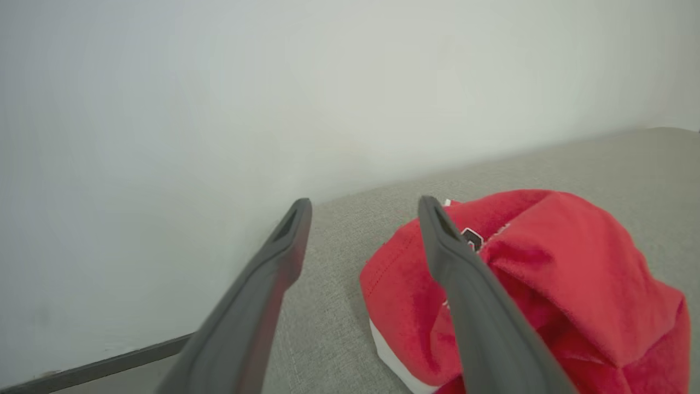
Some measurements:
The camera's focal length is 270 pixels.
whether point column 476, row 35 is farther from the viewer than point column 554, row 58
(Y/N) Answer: N
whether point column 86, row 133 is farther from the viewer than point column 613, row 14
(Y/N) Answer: N
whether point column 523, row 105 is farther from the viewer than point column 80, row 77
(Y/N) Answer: Y
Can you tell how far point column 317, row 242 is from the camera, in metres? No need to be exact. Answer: 0.21 m
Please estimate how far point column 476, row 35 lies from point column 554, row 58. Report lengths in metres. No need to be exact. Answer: 0.16 m
